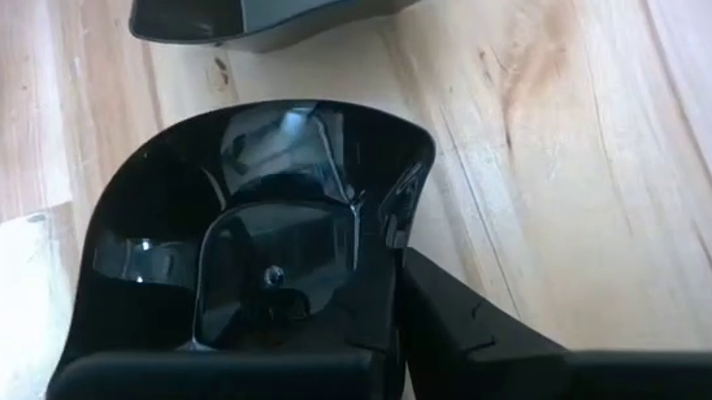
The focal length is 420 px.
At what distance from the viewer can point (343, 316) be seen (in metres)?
0.07

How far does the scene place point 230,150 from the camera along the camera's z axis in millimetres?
117

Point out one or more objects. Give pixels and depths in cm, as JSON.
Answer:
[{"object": "black mini plate", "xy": [265, 242], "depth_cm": 11.9}]

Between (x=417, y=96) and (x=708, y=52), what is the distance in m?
0.09

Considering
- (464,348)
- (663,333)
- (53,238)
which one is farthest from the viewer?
(53,238)

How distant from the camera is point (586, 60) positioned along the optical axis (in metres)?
0.12

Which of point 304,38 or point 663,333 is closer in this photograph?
point 663,333

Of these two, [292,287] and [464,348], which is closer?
[464,348]

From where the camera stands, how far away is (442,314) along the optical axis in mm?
70

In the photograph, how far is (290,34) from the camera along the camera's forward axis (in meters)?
0.12

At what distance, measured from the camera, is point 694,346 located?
0.11m

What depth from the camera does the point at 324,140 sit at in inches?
4.42

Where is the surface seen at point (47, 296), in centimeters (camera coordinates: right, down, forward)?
(-9.5, 3.0, 12.9)

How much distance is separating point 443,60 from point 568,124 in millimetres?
41

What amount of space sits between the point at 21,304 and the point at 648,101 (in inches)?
7.78

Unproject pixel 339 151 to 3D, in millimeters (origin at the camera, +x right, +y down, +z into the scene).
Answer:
(-4, -13, 113)

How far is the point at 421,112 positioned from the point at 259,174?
0.169 ft

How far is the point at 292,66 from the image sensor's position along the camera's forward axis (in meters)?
0.13
